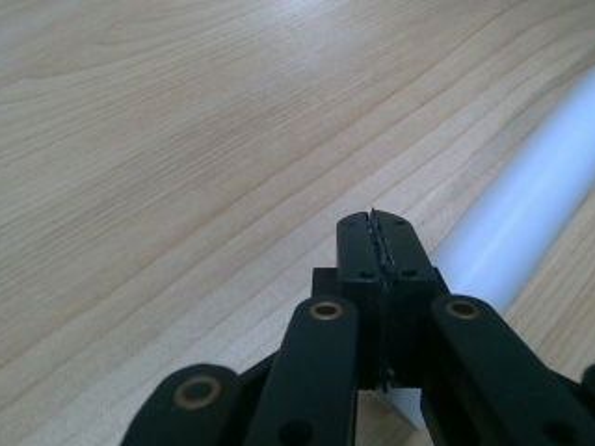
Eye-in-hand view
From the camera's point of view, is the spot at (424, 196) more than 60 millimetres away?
yes
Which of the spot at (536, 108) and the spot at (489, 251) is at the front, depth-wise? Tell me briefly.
The spot at (489, 251), I think.
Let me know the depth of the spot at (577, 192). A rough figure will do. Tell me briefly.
Roughly 123 millimetres.
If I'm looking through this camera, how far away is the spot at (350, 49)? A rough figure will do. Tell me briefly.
Depth: 167 millimetres.
